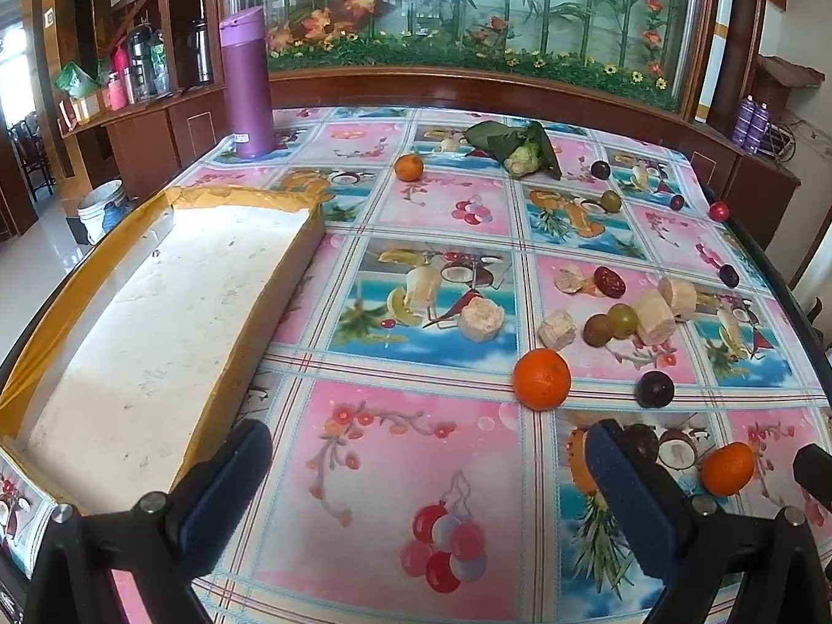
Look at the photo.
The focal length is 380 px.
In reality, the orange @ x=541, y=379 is 3.4 centimeters wide.
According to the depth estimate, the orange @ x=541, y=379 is 19.7 centimeters from the camera.
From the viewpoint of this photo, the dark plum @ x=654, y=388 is 20.3 centimeters away.
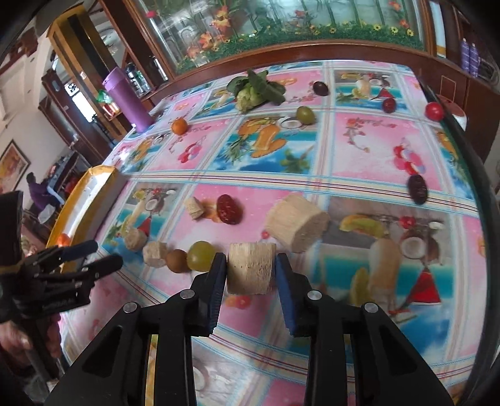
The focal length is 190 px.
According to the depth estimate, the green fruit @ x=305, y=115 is 21.3 centimeters from the camera.
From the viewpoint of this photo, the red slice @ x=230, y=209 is 16.4 centimeters away.
